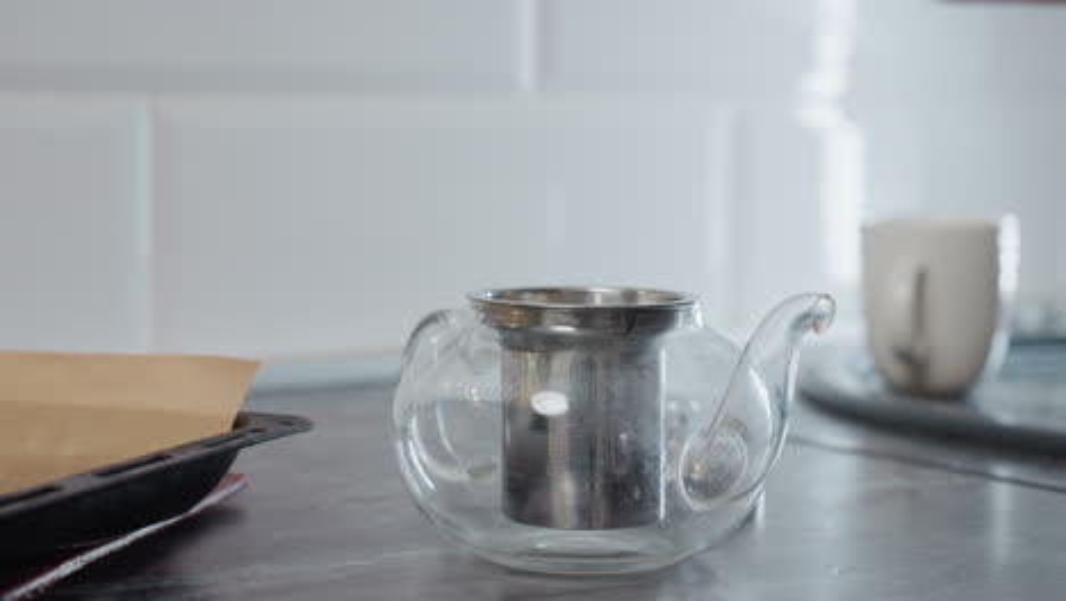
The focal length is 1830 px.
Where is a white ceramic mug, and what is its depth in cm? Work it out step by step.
Position in the image: (939, 299)
Endpoints: (921, 392), (953, 219)
Apparent size = sqrt((953 - 921)**2 + (392 - 219)**2) = 176 px
Real size ~ 9.8 cm
Distance = focal length * real size / apparent size = 1830 * 9.8 / 176 = 101.9 cm
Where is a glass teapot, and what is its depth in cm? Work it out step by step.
Position in the image: (593, 424)
Endpoints: (397, 442), (789, 406)
Apparent size = sqrt((789 - 397)**2 + (442 - 406)**2) = 394 px
Real size ~ 15.4 cm
Distance = focal length * real size / apparent size = 1830 * 15.4 / 394 = 71.5 cm
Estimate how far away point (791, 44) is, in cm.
122.5
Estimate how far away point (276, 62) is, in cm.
104.4
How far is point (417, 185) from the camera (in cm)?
109.7
